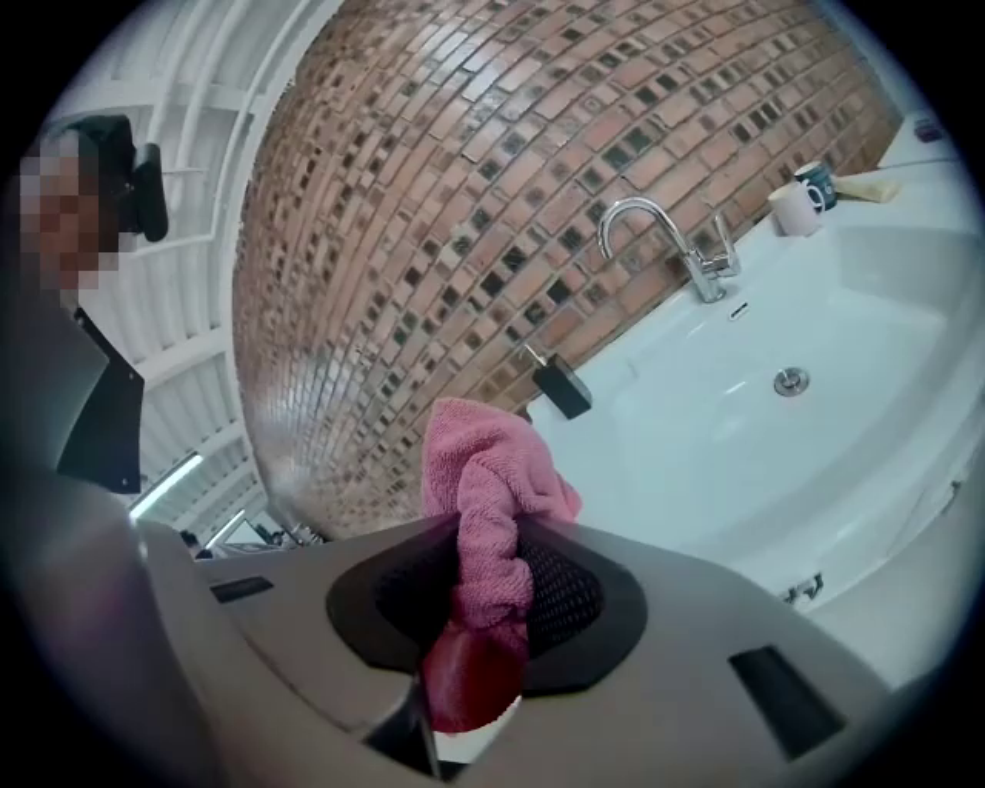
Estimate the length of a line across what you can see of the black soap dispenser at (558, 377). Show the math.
Actual size ≈ 8.1 cm
Opposite edges: (542, 392), (569, 367)
Size in pixels = √((569 − 542)² + (392 − 367)²) = 37 px
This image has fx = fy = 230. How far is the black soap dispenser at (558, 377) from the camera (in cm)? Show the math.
Depth = focal length × actual size / size in pixels = 230 × 8.1 / 37 = 50.4 cm
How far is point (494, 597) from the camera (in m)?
0.075
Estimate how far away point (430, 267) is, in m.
0.574
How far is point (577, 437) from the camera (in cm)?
47.1
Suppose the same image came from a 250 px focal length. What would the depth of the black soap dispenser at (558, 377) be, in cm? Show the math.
Depth = focal length × actual size / size in pixels = 250 × 8.1 / 37 = 54.7 cm
